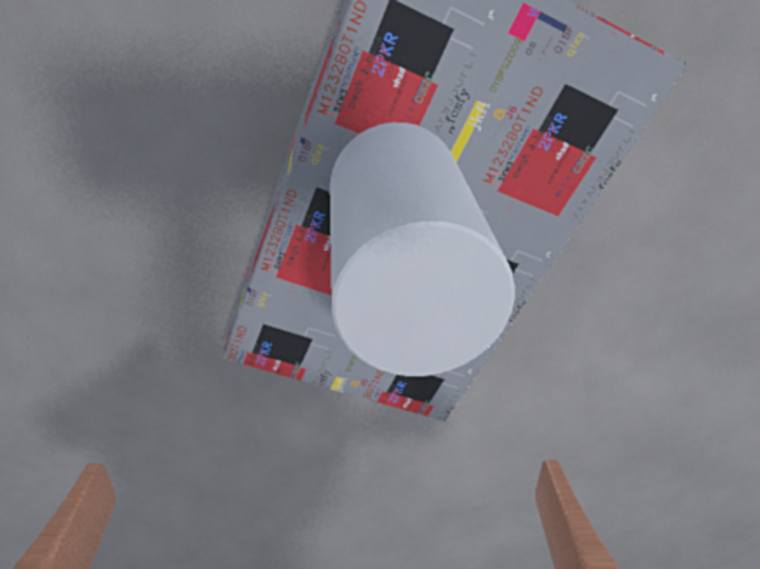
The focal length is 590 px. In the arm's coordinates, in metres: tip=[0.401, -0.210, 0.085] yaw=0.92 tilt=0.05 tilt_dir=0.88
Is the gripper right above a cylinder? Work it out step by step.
Cylinder: at (412, 256)
Going straight down, the gripper lands at: (324, 262)
Error right in the picture ≈ 0.022 m
Error up in the picture ≈ 0.041 m
Picture right, in the arm's axes = (cos(yaw), sin(yaw)) = (cos(0.92), sin(0.92)) = (0.606, 0.796)
Picture up, in the arm's axes = (-sin(yaw), cos(yaw)) = (-0.796, 0.606)
Move = error right × picture right + error up × picture up = 0.022 × (0.606, 0.796) + 0.041 × (-0.796, 0.606) = (-0.019, 0.042) m
Goal = tip + move = (0.401, -0.210) + (-0.019, 0.042) = (0.382, -0.168) m
Distance to move = √((-0.019)² + 0.042²) = 0.046 m
Lined up (within 0.02 m)? 0.046 ≥ 0.02, so no
